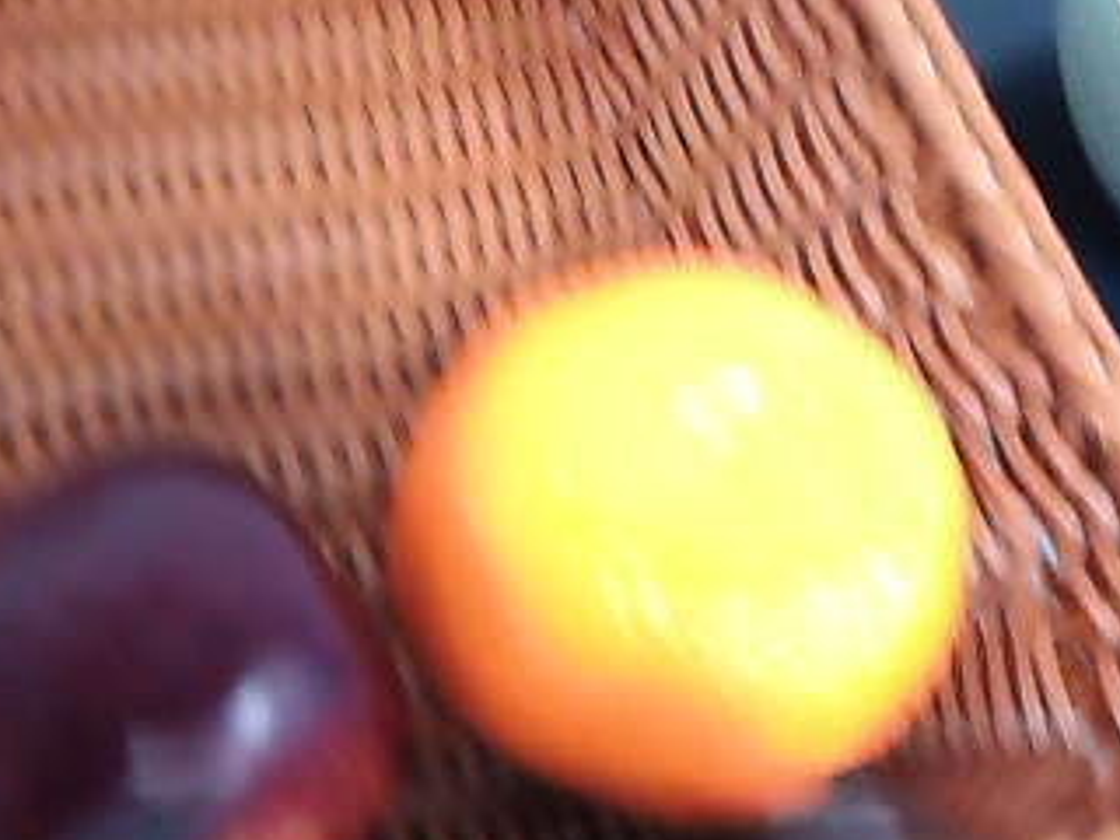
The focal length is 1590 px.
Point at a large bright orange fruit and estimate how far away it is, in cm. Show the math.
Position in the image: (684, 519)
Edges: (410, 445), (954, 626)
Size in the image = √((954 - 410)² + (626 - 445)²) = 573 px
Physical size ≈ 7.3 cm
Depth = focal length · physical size / size in the image = 1590 · 7.3 / 573 = 20.3 cm
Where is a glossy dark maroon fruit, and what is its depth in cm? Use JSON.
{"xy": [138, 649], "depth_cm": 17.2}
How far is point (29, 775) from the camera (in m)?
0.167
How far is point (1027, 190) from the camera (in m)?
0.234
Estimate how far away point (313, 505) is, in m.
0.248
